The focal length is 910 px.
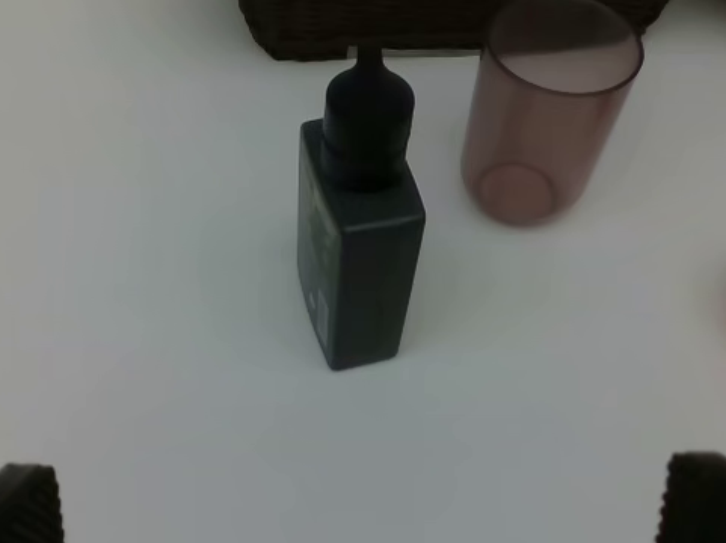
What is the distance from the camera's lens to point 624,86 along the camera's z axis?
1.283 ft

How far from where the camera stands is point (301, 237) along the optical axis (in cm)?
41.2

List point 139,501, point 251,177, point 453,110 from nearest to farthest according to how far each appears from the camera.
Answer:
point 139,501
point 251,177
point 453,110

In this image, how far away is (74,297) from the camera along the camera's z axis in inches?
16.71

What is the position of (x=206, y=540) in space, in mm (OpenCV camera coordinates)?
(-62, 106, 362)

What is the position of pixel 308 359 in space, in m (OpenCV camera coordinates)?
(-0.025, 0.040, 0.415)

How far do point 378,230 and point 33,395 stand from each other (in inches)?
6.80

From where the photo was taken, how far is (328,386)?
1.337 ft

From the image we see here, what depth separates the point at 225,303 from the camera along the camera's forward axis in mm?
429

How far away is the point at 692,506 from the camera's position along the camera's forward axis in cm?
11.3

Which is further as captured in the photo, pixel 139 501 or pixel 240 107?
pixel 240 107

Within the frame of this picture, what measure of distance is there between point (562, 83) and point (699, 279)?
12.5 centimetres

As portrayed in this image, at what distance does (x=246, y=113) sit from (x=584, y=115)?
19.4 cm

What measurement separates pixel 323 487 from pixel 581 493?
107 millimetres

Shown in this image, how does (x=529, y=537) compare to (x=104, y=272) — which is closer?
(x=529, y=537)

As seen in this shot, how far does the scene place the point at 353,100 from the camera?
320mm

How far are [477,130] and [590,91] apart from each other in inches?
2.16

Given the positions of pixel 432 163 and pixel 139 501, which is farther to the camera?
pixel 432 163

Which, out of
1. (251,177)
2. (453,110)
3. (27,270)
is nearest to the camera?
(27,270)

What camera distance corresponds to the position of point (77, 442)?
38.2 centimetres

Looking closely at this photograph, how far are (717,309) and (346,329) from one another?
188 millimetres

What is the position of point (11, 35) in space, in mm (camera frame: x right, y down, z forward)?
(-203, -136, 526)

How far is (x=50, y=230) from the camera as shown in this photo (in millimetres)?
446
